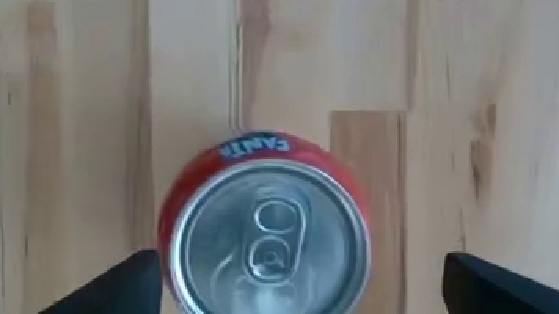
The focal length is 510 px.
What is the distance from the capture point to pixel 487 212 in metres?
0.28

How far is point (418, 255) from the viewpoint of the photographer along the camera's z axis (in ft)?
0.90

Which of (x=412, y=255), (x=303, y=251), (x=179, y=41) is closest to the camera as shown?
(x=303, y=251)

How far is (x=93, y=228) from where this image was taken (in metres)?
0.25

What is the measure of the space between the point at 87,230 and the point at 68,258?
0.02 m

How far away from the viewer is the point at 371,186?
26.7 cm

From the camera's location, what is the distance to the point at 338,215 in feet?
0.46

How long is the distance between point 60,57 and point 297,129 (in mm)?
120

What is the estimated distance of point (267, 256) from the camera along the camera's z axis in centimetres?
13.8

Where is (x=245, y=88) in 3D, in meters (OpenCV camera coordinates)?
(-0.017, -0.033, 0.255)

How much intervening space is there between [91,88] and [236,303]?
15.2cm

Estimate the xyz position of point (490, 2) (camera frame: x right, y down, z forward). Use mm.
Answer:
(107, -78, 265)

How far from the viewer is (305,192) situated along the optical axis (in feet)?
0.45

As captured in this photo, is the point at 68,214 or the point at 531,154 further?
the point at 531,154

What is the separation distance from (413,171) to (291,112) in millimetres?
72

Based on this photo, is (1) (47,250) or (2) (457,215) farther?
(2) (457,215)

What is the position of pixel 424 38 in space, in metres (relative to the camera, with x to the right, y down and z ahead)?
(0.073, -0.060, 0.263)

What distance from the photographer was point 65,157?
24.8cm

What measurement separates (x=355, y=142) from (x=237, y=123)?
61mm

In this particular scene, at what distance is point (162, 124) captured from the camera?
252 mm

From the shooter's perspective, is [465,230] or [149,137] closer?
[149,137]

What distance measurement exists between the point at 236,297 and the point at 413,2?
186 millimetres

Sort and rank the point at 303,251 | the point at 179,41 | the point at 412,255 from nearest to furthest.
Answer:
the point at 303,251
the point at 179,41
the point at 412,255
